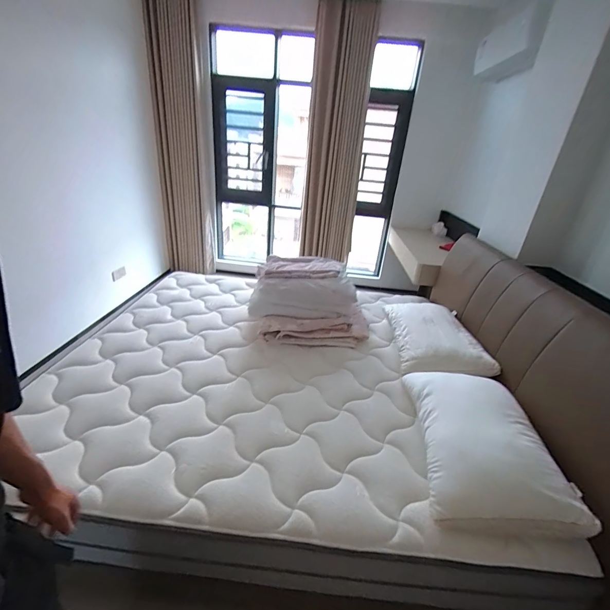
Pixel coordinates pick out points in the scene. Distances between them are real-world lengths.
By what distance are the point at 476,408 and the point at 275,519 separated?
2.451 feet

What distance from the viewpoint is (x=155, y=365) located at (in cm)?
144.8

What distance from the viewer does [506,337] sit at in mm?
1434

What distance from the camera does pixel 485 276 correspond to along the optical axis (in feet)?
5.562

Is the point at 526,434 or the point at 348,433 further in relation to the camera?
the point at 348,433

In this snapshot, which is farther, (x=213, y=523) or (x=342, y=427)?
(x=342, y=427)

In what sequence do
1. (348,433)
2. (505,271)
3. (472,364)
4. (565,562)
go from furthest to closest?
1. (505,271)
2. (472,364)
3. (348,433)
4. (565,562)

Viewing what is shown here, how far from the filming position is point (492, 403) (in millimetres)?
1111

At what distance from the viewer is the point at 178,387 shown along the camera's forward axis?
1.349m

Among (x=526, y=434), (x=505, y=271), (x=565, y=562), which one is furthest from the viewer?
(x=505, y=271)

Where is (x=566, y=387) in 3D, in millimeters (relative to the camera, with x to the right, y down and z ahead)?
(941, 297, 1145)

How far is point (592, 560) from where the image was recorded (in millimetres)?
819

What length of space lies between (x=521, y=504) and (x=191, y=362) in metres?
1.309

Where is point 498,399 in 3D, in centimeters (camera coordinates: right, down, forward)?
(69.2, 34.0, 114.1)

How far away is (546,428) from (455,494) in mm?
570

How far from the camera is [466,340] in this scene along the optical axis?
4.972 ft

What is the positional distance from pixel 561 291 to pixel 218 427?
136.5cm

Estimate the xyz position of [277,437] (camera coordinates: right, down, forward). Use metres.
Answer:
(-0.099, 0.476, 1.143)

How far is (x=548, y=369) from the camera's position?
120.3 cm

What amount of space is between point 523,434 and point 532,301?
0.597 m

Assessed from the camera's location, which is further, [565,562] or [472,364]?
[472,364]

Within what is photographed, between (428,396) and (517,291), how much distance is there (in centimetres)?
66.6

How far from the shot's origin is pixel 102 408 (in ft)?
3.938
